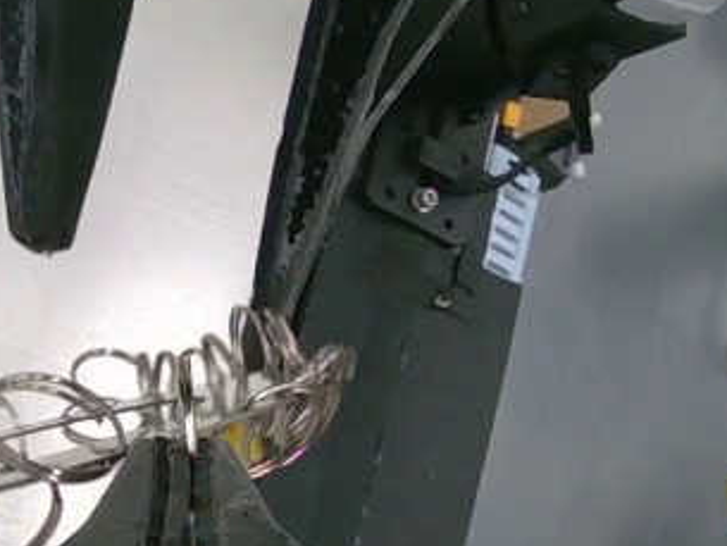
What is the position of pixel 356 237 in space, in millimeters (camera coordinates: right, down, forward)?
(-6, -18, 545)

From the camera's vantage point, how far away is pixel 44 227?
0.427ft

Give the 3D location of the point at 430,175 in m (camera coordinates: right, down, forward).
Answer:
(0.033, -0.051, 0.569)

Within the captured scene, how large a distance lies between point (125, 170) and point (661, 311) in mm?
358

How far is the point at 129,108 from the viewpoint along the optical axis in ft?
1.57

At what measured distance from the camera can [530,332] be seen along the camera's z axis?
1.987 ft

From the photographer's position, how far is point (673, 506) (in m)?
0.65

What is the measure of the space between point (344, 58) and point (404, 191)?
17.58 inches

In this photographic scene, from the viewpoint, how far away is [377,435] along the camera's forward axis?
0.53m

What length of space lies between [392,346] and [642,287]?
19.4 cm

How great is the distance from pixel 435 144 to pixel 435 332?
100mm

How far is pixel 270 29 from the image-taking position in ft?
1.74

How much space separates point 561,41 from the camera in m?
0.50

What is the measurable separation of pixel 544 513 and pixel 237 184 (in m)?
0.26

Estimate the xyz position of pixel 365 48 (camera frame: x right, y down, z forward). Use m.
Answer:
(0.000, -0.024, 0.113)

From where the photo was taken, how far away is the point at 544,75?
522mm

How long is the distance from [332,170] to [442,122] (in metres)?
0.46

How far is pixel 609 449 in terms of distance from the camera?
62.8 cm
